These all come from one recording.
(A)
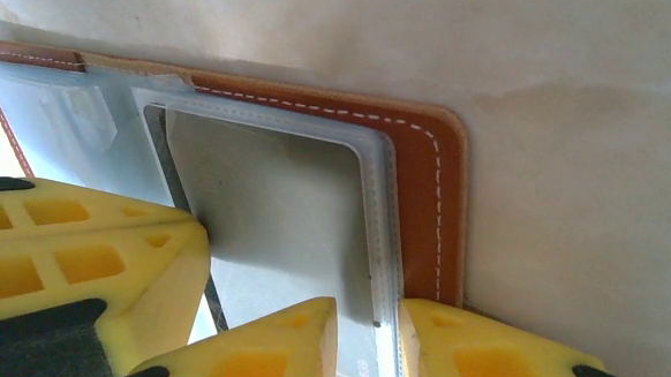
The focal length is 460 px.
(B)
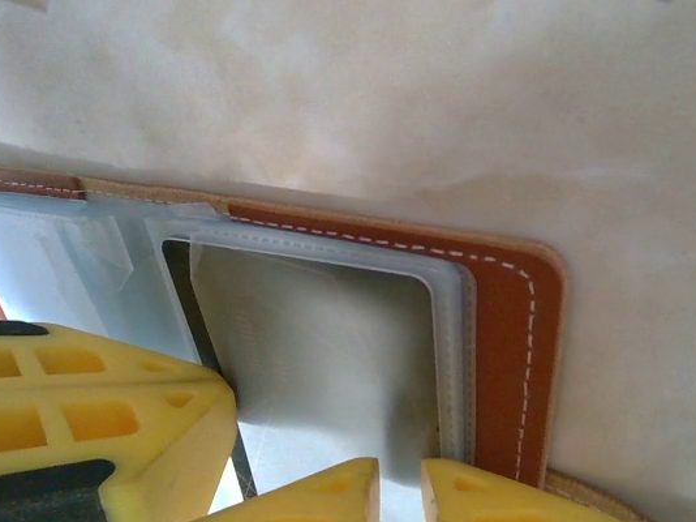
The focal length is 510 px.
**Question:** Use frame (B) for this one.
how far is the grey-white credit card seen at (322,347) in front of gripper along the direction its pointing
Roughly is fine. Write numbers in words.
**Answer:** One centimetre.

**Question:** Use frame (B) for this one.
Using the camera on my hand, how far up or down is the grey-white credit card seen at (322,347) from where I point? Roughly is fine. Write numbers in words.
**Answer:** Up: two centimetres.

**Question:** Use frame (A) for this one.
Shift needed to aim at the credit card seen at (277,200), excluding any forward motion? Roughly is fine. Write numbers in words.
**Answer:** Left: two centimetres, then up: two centimetres.

